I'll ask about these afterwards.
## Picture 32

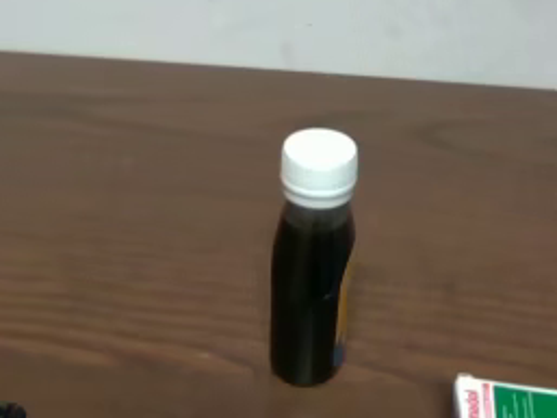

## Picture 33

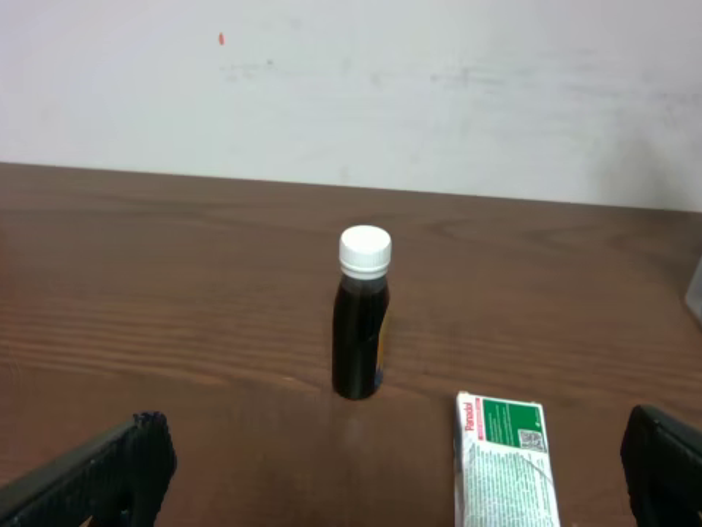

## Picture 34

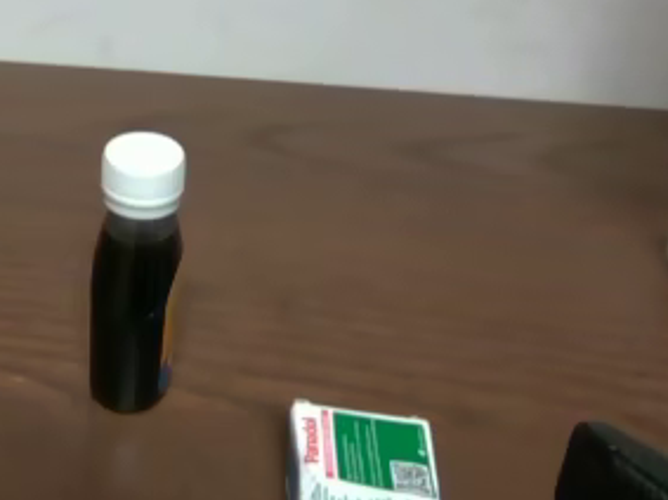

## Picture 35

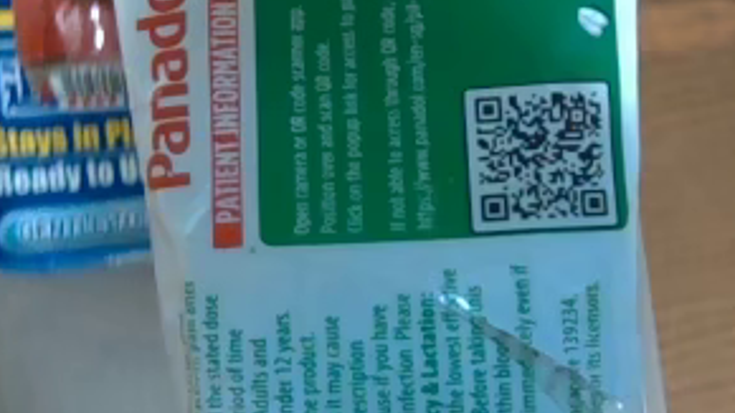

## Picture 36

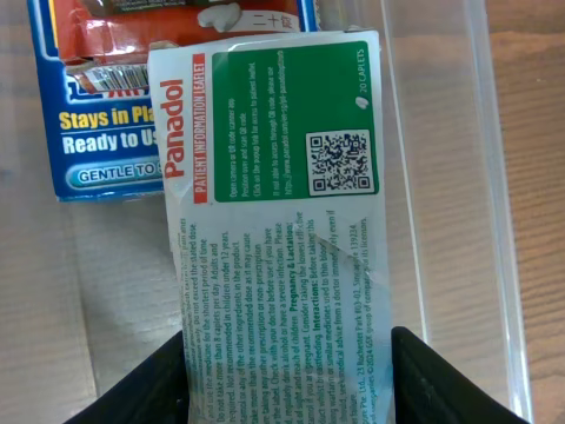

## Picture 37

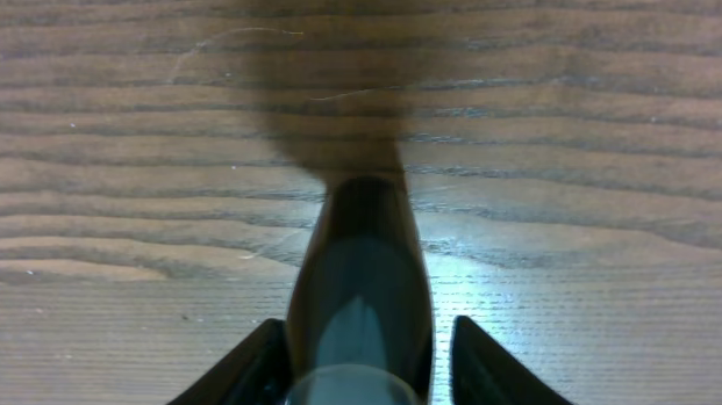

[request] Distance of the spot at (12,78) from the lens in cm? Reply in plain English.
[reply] The range from the camera to the spot at (12,78) is 13.7 centimetres.
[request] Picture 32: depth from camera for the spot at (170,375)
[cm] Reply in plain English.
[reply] The estimated depth of the spot at (170,375) from the camera is 33.0 centimetres.
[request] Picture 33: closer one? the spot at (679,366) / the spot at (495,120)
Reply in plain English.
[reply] Comparing the spot at (679,366) and the spot at (495,120), the smaller distance from the camera belongs to the spot at (679,366).
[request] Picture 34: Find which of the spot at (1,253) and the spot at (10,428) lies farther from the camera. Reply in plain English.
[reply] From the camera's viewpoint, the farther of the spot at (1,253) and the spot at (10,428) is the spot at (1,253).
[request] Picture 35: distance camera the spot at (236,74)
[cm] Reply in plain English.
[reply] The camera sees the spot at (236,74) at a depth of 7.7 centimetres.
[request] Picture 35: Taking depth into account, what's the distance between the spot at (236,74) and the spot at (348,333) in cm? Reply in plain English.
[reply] The direct distance between the spot at (236,74) and the spot at (348,333) works out to 2.6 centimetres.
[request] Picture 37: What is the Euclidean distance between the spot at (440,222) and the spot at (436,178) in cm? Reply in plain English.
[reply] The distance of the spot at (440,222) from the spot at (436,178) is about 1.8 centimetres.
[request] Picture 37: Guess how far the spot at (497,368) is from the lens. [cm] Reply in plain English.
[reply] The spot at (497,368) appears at a camera distance of 6.7 centimetres.
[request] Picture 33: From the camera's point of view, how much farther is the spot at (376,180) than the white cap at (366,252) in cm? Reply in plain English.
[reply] The front-to-back separation from the white cap at (366,252) back to the spot at (376,180) is 35.0 centimetres.
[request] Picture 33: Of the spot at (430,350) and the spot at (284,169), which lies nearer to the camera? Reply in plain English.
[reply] The spot at (430,350) and the spot at (284,169) differ in depth, and the closer of them is the spot at (430,350).
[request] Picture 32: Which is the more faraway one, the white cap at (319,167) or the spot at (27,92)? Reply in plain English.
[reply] Seen from the camera, of the white cap at (319,167) and the spot at (27,92) the further one is the spot at (27,92).
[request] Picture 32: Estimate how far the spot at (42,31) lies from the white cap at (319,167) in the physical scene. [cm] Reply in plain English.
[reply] In the real scene, the white cap at (319,167) and the spot at (42,31) are separated by 45.3 centimetres, point to point.
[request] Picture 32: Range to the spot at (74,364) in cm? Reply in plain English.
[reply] Judging by eye, the spot at (74,364) is 33.6 centimetres from the camera.
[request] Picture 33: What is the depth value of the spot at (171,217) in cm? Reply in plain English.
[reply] Looking through the camera, the spot at (171,217) is about 54.4 centimetres away.
